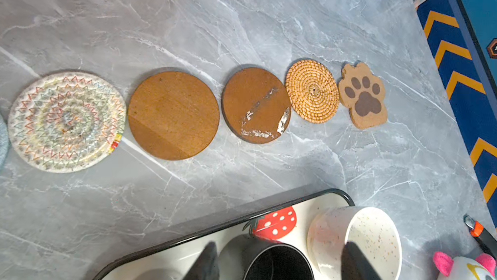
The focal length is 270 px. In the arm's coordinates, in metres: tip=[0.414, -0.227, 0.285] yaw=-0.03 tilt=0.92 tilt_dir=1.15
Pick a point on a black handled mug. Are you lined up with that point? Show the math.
Black handled mug: pixel (265, 271)
Where the gripper would land if lowered vertically: (176, 230)
Gap right in the picture ~ 0.111 m
Gap up in the picture ~ -0.048 m
Picture right, in the arm's axes = (cos(yaw), sin(yaw)) = (cos(-0.03), sin(-0.03)) = (1.000, -0.030)
Picture up, in the arm's axes = (-sin(yaw), cos(yaw)) = (0.030, 1.000)
Move = gap right * picture right + gap up * picture up = 0.111 * (1.000, -0.030) + (-0.048) * (0.030, 1.000) = (0.110, -0.051) m
Goal = tip + move = (0.414, -0.227) + (0.110, -0.051) = (0.524, -0.278) m
Distance to move = sqrt(0.110**2 + (-0.051)**2) = 0.121 m
Lined up (within 0.02 m)? 0.121 >= 0.02, so no
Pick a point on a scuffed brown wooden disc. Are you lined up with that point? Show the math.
Scuffed brown wooden disc: pixel (172, 107)
Where the gripper would land if lowered vertically: (176, 230)
Gap right in the picture ~ -0.023 m
Gap up in the picture ~ 0.135 m
Picture right, in the arm's axes = (cos(yaw), sin(yaw)) = (cos(-0.03), sin(-0.03)) = (1.000, -0.030)
Picture up, in the arm's axes = (-sin(yaw), cos(yaw)) = (0.030, 1.000)
Move = gap right * picture right + gap up * picture up = -0.023 * (1.000, -0.030) + 0.135 * (0.030, 1.000) = (-0.019, 0.136) m
Goal = tip + move = (0.414, -0.227) + (-0.019, 0.136) = (0.395, -0.091) m
Distance to move = sqrt((-0.019)**2 + 0.136**2) = 0.137 m
Lined up (within 0.02 m)? 0.137 >= 0.02, so no
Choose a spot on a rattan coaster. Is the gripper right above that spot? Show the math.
Rattan coaster: pixel (310, 84)
Where the gripper would land if lowered vertically: (176, 230)
Gap right in the picture ~ 0.191 m
Gap up in the picture ~ 0.210 m
Picture right, in the arm's axes = (cos(yaw), sin(yaw)) = (cos(-0.03), sin(-0.03)) = (1.000, -0.030)
Picture up, in the arm's axes = (-sin(yaw), cos(yaw)) = (0.030, 1.000)
Move = gap right * picture right + gap up * picture up = 0.191 * (1.000, -0.030) + 0.210 * (0.030, 1.000) = (0.197, 0.204) m
Goal = tip + move = (0.414, -0.227) + (0.197, 0.204) = (0.611, -0.023) m
Distance to move = sqrt(0.197**2 + 0.204**2) = 0.284 m
Lined up (within 0.02 m)? 0.284 >= 0.02, so no
